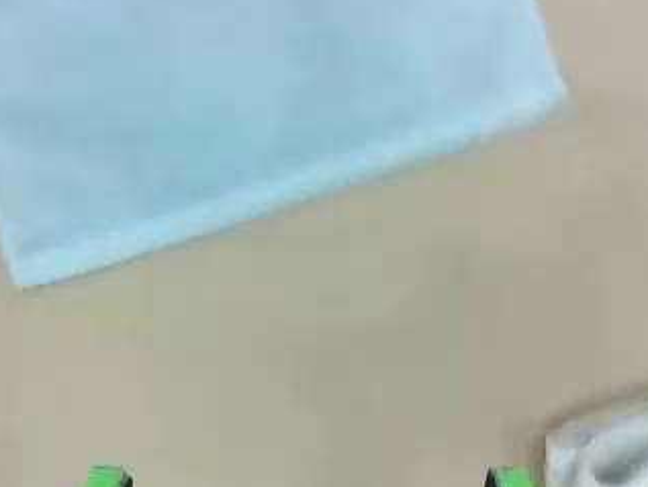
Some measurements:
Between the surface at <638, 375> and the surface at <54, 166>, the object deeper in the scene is the surface at <638, 375>.
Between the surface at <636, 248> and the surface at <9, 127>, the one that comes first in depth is the surface at <9, 127>.
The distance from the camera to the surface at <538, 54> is 0.42 metres.
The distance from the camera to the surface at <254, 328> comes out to 0.43 metres.
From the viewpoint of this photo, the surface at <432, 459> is 0.46 metres away.
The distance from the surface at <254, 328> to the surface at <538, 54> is 0.23 metres.
